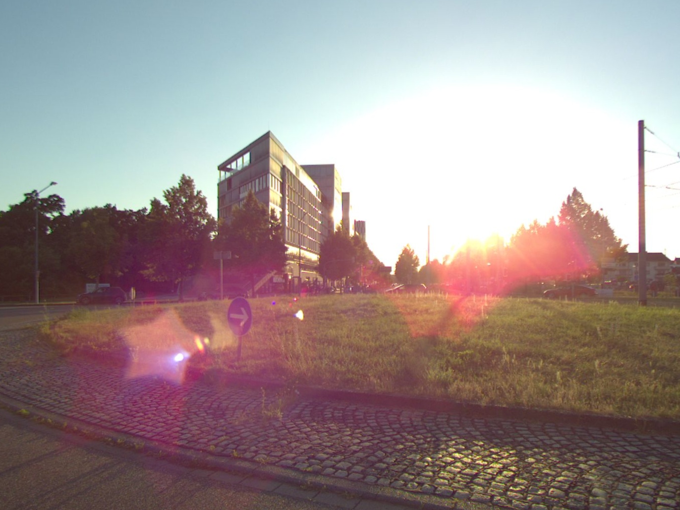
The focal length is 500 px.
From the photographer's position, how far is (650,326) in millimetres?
11487

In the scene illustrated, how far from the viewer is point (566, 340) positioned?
904 centimetres

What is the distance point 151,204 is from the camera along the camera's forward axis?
54984 mm

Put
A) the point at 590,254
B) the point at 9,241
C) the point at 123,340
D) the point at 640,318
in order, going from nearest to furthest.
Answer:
the point at 123,340
the point at 640,318
the point at 9,241
the point at 590,254

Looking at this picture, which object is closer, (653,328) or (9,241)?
(653,328)

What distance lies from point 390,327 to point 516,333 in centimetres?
291

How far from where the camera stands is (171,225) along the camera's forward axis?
2042 inches

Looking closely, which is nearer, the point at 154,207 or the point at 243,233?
the point at 154,207

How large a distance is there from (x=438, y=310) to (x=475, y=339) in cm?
727

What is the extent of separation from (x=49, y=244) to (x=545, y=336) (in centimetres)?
8227

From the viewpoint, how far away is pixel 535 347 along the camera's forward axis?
8.17m

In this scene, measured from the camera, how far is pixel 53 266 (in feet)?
196

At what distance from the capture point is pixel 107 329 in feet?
42.7

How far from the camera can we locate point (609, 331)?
34.0ft

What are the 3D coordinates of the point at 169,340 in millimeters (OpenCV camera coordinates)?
(-3422, 1664, 10033)

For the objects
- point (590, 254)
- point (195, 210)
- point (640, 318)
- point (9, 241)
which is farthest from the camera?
point (590, 254)

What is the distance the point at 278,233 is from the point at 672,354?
5624cm

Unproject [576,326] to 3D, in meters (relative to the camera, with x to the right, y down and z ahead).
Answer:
(5.26, 1.55, 11.18)

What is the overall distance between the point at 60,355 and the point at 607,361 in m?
9.05

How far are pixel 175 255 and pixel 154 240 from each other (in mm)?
2498

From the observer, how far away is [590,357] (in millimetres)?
7394

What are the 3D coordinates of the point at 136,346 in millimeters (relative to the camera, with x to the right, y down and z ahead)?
(-3655, 1605, 8975)

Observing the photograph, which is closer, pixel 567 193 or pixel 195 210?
pixel 195 210
